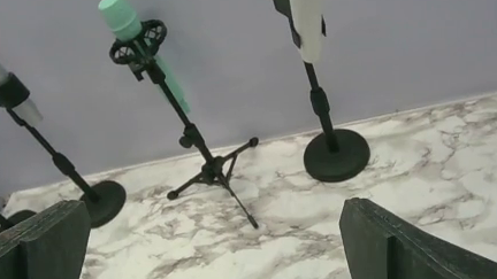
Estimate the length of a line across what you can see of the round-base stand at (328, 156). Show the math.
Actual span ≈ 10.8 cm
Edge pixels: (304, 156), (369, 156)
Apparent span = 369 − 304 = 65 px
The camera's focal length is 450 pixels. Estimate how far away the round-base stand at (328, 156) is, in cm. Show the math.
Distance = focal length × actual span / apparent span = 450 × 10.8 / 65 = 74.8 cm
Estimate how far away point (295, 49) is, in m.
0.722
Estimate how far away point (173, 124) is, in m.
0.865
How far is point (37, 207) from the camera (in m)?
0.979
